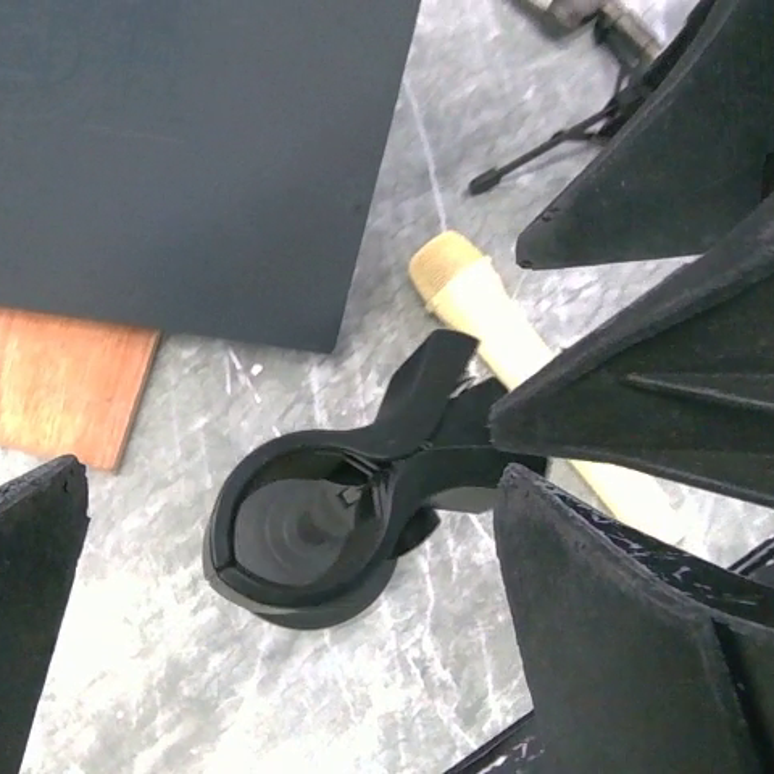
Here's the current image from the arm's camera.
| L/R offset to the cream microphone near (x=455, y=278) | right: 86 mm |
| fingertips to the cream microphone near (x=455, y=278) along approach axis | 240 mm |
